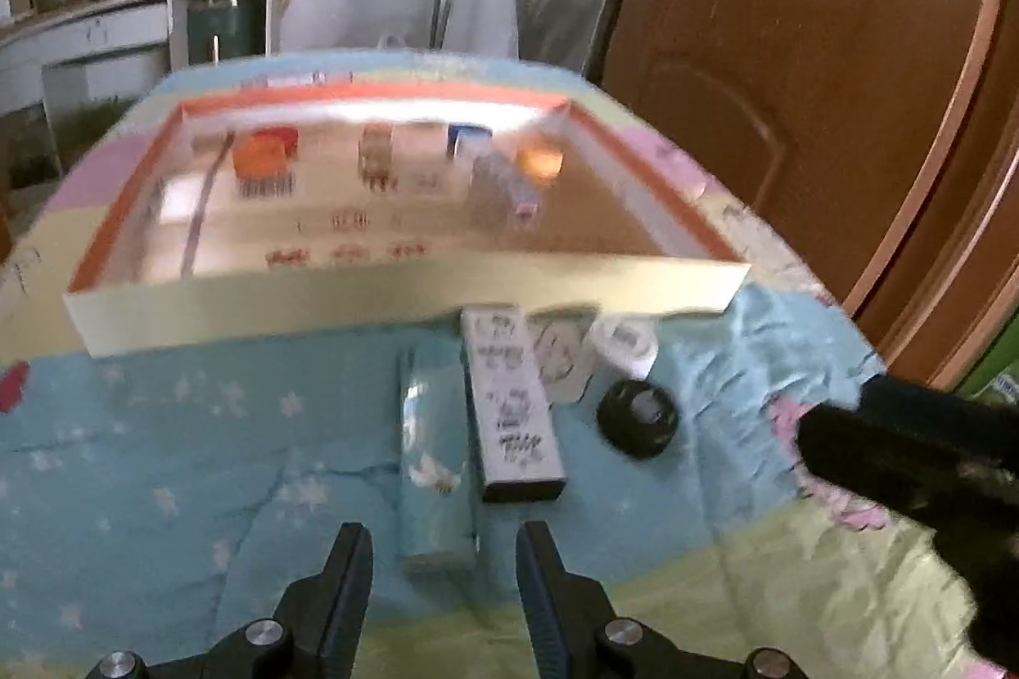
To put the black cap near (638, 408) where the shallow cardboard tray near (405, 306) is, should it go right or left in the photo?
left

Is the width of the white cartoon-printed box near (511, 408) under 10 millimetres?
nope

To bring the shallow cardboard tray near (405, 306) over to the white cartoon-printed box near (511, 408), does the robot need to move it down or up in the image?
down

